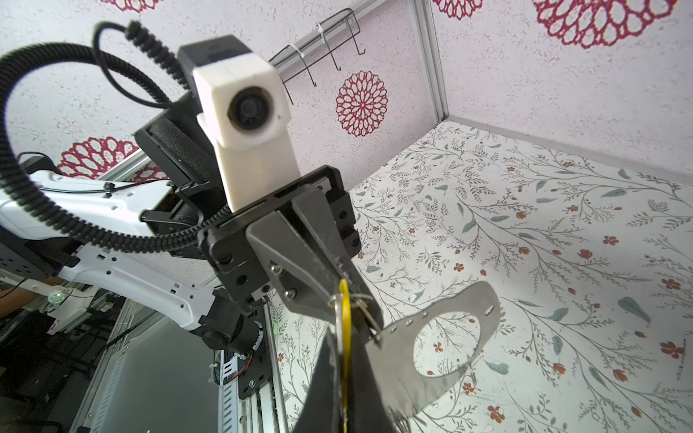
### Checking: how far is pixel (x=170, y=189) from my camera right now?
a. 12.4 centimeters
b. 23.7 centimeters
b. 23.7 centimeters

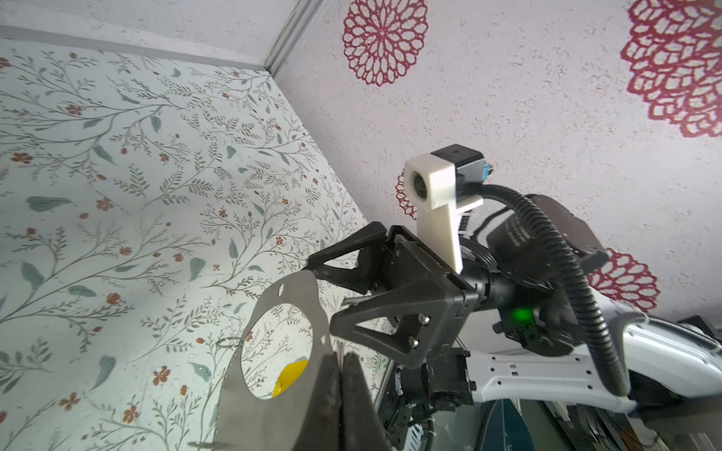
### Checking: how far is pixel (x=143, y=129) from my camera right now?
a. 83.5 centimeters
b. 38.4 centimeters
b. 38.4 centimeters

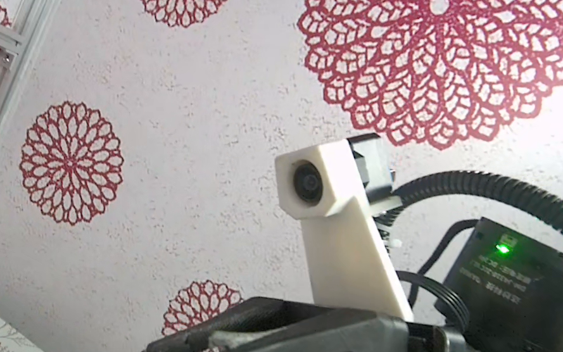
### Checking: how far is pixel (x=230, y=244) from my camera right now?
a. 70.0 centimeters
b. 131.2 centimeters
a. 70.0 centimeters

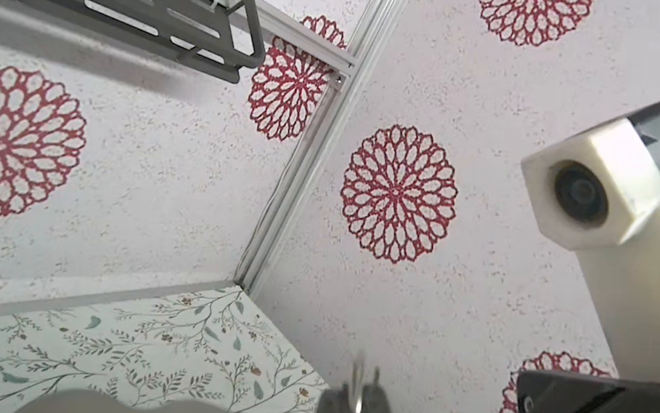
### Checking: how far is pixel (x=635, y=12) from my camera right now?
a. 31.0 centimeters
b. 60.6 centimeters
b. 60.6 centimeters

